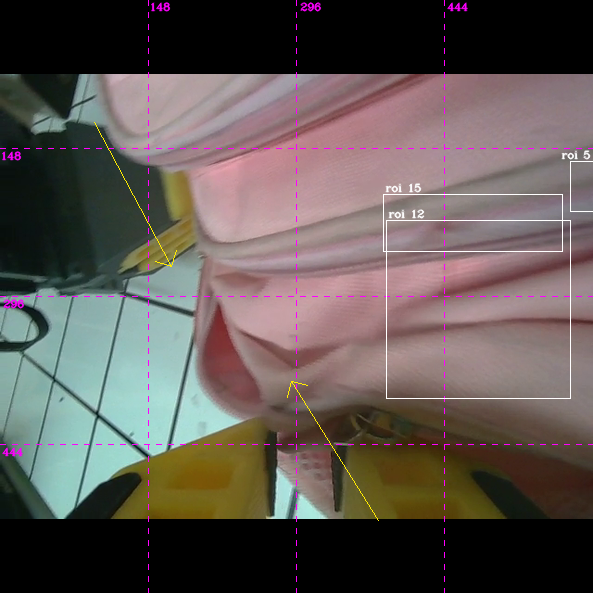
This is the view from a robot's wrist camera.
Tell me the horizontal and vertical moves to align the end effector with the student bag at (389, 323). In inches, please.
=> 0.7 inches to the right, 1.4 inches up
